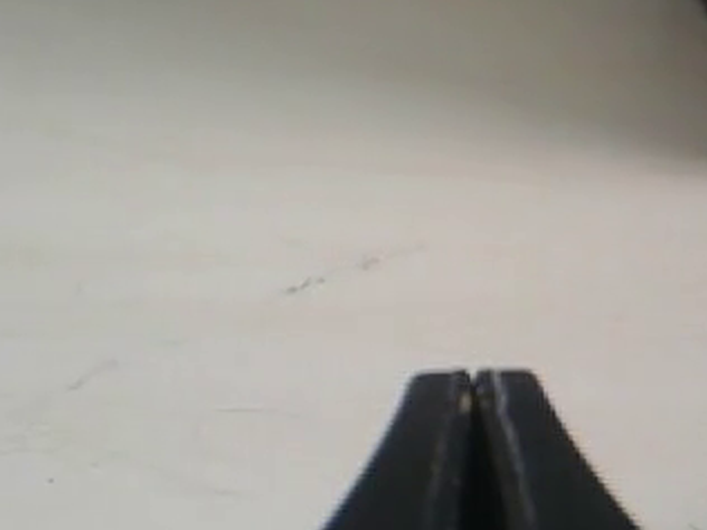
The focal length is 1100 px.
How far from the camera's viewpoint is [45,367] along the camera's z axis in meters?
0.35

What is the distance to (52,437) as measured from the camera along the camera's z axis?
32.7 centimetres

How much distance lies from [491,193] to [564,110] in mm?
70

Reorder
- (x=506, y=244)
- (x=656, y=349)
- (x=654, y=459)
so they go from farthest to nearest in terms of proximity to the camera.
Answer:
1. (x=506, y=244)
2. (x=656, y=349)
3. (x=654, y=459)

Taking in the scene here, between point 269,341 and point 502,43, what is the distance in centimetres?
21.7

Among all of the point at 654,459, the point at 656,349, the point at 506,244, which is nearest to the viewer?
the point at 654,459

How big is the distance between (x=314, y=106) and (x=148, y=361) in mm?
151

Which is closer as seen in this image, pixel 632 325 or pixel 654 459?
pixel 654 459

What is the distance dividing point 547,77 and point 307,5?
12.3cm

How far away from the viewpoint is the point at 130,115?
0.45 meters

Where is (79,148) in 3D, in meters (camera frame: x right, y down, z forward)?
(-0.103, -0.045, 0.429)

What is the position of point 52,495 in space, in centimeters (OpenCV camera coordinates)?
(-7.9, 6.0, 31.3)

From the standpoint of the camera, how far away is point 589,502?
89 millimetres

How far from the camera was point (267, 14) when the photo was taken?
514mm

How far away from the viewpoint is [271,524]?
30.7cm

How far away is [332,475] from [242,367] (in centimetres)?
4.9

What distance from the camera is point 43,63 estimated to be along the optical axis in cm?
47.4

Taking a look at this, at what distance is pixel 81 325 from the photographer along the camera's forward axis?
360 mm

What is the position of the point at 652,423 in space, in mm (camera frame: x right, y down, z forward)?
(91, 48, 335)

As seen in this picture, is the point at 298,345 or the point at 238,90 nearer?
the point at 298,345

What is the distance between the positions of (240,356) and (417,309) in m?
0.06

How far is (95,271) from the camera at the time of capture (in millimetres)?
378

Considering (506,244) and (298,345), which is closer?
(298,345)
